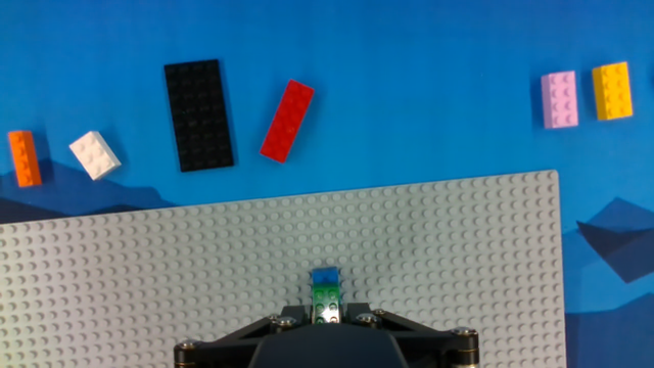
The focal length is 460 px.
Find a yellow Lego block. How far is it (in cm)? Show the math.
Location: (611, 87)
Edges: (609, 65), (616, 118)
Span in pixels = sqrt((616 - 609)^2 + (118 - 65)^2) = 53 px
Physical span ≈ 3.2 cm
Depth = focal length * physical span / span in pixels = 460 * 3.2 / 53 = 27.8 cm
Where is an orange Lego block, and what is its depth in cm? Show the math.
Location: (26, 163)
Edges: (20, 131), (30, 185)
Span in pixels = sqrt((30 - 20)^2 + (185 - 131)^2) = 55 px
Physical span ≈ 3.2 cm
Depth = focal length * physical span / span in pixels = 460 * 3.2 / 55 = 26.8 cm
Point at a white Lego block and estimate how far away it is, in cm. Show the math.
Location: (94, 153)
Edges: (82, 137), (108, 173)
Span in pixels = sqrt((108 - 82)^2 + (173 - 137)^2) = 44 px
Physical span ≈ 2.5 cm
Depth = focal length * physical span / span in pixels = 460 * 2.5 / 44 = 26.1 cm
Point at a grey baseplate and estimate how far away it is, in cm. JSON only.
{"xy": [124, 282], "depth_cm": 28.4}
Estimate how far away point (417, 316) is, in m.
0.294
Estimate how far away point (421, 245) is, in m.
0.291
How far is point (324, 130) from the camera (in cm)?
28.3
